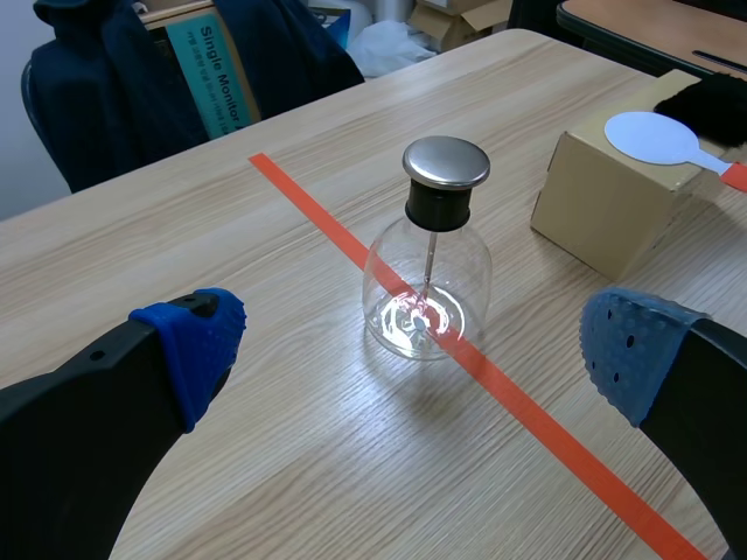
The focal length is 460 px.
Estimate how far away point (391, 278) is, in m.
0.311
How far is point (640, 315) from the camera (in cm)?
8.9
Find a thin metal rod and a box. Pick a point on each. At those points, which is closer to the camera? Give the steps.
Thin metal rod: pixel (434, 236), depth ≈ 28.3 cm
Box: pixel (449, 32), depth ≈ 208.4 cm
Comparison: 28.3 < 208.4
Closer to the camera: thin metal rod
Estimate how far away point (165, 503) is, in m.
0.287
